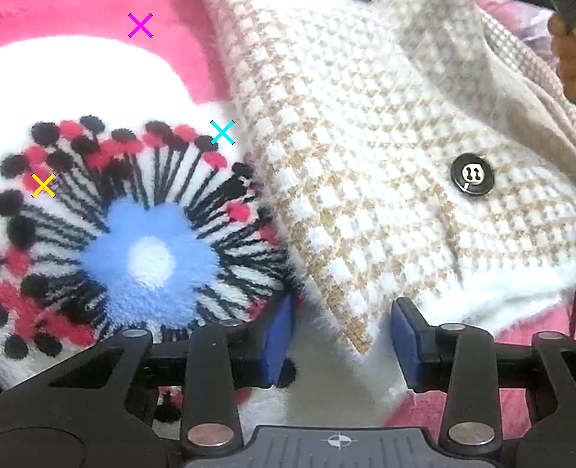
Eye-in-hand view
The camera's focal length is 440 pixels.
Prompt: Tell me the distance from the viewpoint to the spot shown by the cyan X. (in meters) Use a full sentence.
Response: The distance between the camera and the spot shown by the cyan X comes out to 0.186 m.

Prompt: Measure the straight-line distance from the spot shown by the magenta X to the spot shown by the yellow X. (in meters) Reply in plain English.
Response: Straight-line distance, the spot shown by the magenta X to the spot shown by the yellow X: 0.130 m.

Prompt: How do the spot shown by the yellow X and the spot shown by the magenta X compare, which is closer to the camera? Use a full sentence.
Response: Comparing the spot shown by the yellow X with the spot shown by the magenta X, the nearer to the camera is the spot shown by the yellow X.

